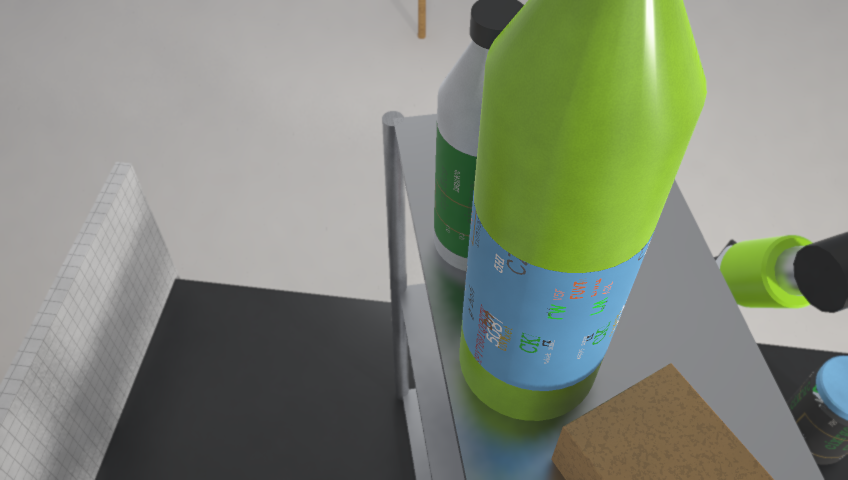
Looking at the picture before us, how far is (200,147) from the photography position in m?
2.298

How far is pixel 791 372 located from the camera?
1.041 metres

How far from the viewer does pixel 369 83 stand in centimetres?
248.3

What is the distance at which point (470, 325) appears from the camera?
0.428 m

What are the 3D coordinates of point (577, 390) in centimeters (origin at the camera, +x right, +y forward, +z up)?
(9.0, 44.3, -8.8)

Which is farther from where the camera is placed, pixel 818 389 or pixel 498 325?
pixel 818 389

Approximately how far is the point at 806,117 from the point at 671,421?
2313 mm

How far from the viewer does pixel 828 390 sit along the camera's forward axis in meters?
0.879

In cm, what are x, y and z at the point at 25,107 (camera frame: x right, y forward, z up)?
(-126.0, 240.0, 41.9)

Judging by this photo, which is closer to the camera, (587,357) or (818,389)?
(587,357)

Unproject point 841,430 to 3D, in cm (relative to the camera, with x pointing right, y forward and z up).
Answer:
(48.6, 88.3, -22.2)

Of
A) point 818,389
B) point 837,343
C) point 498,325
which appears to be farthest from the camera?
point 837,343

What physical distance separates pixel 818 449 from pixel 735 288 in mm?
317

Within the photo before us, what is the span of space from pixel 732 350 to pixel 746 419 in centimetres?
4.8

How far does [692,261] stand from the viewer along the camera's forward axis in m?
0.536

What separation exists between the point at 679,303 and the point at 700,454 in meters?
0.137

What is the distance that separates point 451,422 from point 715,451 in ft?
1.149

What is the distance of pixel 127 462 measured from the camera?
956 millimetres

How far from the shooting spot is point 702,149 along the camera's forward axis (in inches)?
90.93

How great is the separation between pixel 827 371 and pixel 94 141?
6.879ft

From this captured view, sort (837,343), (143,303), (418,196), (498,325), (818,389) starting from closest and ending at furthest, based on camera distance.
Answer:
(498,325), (418,196), (818,389), (143,303), (837,343)

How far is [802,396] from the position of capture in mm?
923

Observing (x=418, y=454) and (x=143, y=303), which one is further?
(x=143, y=303)
